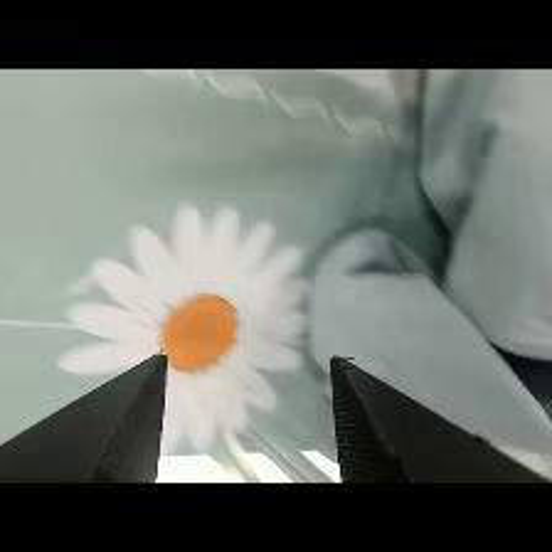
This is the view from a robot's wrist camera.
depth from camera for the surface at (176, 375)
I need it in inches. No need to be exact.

~10in.

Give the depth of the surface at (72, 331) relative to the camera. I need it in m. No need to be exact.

~0.24m.

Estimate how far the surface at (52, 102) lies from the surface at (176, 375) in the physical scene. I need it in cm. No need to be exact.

~12cm.

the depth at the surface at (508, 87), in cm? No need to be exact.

~32cm.

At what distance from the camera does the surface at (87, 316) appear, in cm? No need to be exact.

~24cm.

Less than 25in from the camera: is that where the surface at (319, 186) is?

Yep.

